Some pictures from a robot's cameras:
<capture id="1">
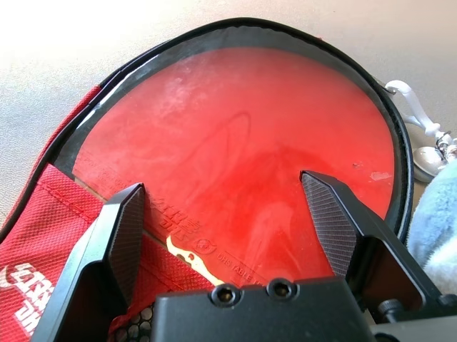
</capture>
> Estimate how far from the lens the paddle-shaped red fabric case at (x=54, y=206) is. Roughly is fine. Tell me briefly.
Depth: 0.12 m.
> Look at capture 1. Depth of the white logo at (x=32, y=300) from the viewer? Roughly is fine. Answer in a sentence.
The depth is 0.11 m.
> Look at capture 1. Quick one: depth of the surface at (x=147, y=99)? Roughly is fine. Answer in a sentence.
I'd estimate 0.15 m.
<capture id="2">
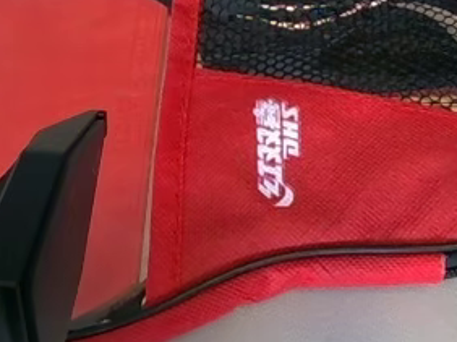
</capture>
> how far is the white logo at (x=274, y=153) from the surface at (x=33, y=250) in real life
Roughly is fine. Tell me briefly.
About 0.14 m.
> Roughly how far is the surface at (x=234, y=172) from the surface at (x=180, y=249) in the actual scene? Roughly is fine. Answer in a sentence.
I'd say 0.03 m.
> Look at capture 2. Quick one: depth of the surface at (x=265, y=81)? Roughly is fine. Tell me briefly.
Maybe 0.23 m.
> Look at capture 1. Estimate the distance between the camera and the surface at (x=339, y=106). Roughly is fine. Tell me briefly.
Roughly 0.16 m.
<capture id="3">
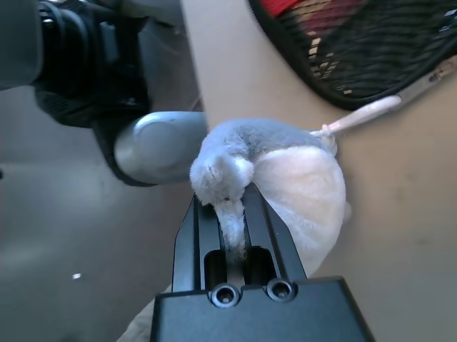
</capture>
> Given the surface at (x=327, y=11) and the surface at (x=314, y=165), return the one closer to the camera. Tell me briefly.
The surface at (x=314, y=165), by the look of it.
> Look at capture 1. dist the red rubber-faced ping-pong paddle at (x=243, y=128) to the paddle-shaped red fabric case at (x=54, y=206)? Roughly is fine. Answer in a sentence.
I'd say 0.10 m.
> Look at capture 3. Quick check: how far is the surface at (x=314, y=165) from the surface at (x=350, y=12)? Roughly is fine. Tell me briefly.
roughly 0.11 m
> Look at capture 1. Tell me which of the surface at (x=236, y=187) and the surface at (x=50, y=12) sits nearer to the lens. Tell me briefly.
Should be the surface at (x=236, y=187).
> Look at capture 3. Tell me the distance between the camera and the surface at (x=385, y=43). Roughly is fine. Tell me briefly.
Roughly 0.17 m.
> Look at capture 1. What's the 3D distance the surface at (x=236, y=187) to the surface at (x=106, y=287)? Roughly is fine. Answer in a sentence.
I get 0.07 m.
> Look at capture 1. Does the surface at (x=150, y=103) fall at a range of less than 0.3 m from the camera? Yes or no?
Yes
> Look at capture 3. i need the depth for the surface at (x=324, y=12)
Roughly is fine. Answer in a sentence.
It's about 0.19 m away.
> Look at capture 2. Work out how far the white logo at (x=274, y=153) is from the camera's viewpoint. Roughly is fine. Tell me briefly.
Maybe 0.21 m.
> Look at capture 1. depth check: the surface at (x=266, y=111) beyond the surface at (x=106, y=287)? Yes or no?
Yes
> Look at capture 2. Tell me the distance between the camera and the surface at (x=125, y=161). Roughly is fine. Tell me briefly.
0.22 m or so.
